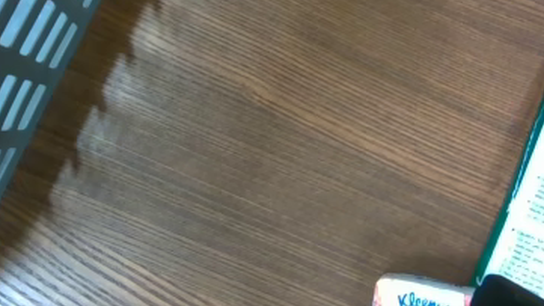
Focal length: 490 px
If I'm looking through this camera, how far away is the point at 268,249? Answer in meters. 0.302 m.
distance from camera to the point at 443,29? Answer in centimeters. 31.0 cm.
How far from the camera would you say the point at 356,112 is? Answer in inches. 12.1 in.
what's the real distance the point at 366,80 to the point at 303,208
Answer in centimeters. 8.8 cm.
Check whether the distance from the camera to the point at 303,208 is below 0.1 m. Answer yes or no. No.
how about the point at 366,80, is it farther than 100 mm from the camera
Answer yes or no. Yes.
